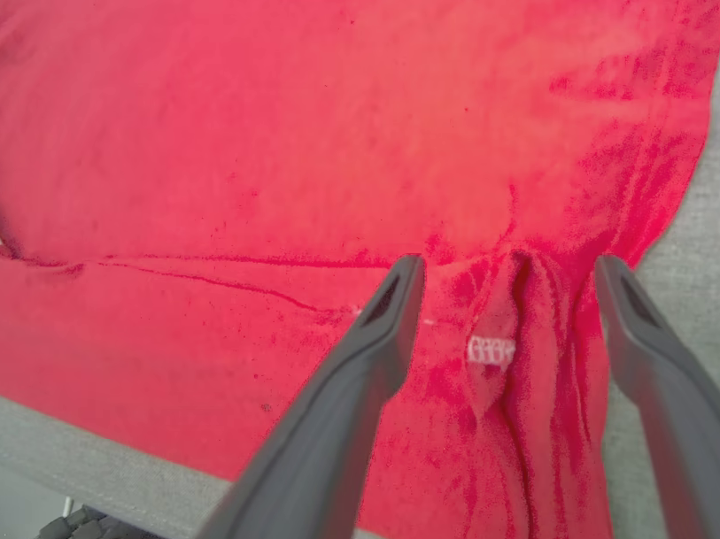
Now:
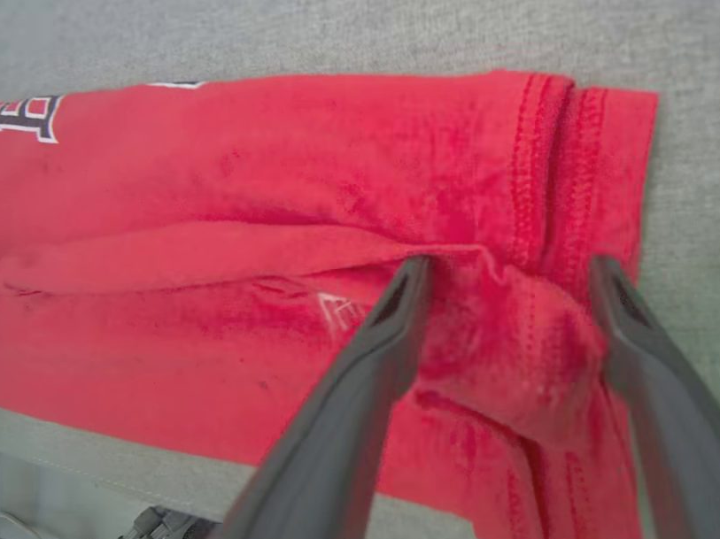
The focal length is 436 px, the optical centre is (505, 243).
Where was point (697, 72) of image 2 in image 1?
[714, 181]
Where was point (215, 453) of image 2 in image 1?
[207, 461]
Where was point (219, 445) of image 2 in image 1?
[213, 453]
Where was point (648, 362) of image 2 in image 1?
on the gripper
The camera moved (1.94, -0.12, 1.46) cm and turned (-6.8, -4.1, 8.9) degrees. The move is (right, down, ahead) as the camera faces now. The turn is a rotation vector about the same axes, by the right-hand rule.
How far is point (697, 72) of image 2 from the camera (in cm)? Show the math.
In image 1: (714, 181)
Lens distortion: small
Corrected for the turn = (714, 181) rotated by (6.8, 4.1, -8.9) degrees = (743, 87)
Shift in x = 743 - 697 = 46 px
Pixels from centre = 743 - 505 = 238 px
Depth = (focal length * move right - pixels from centre * move ahead) / shift = (436 * 1.94 - 238 * 1.46) / 46 = (845.84 - 347.48) / 46 = 498.36 / 46 = 10.8 cm
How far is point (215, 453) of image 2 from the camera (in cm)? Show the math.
In image 1: (207, 461)
Lens distortion: too large to triangulate
Depth by eye ~ 14.3 cm
